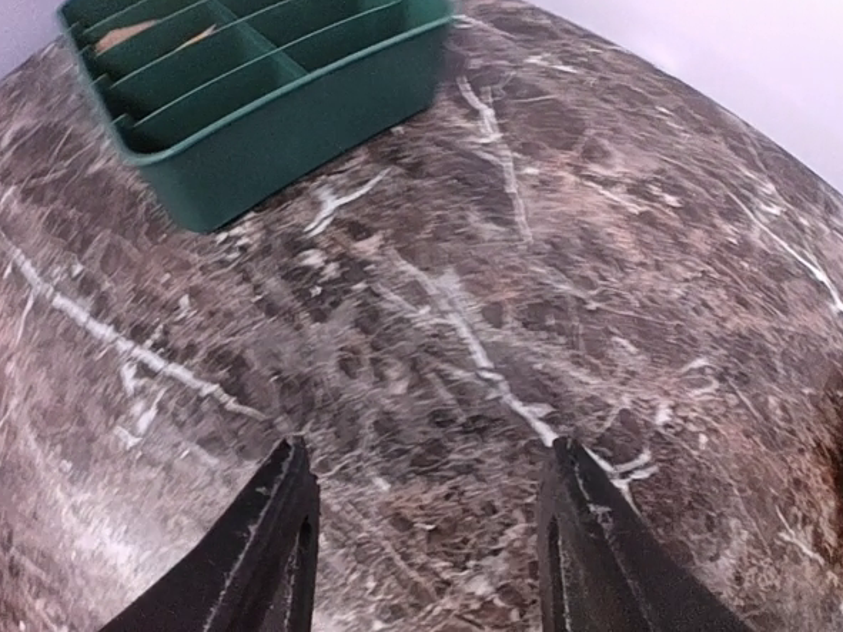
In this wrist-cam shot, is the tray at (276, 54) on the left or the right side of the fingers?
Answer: left
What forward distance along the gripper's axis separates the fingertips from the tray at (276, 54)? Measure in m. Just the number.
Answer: 0.265
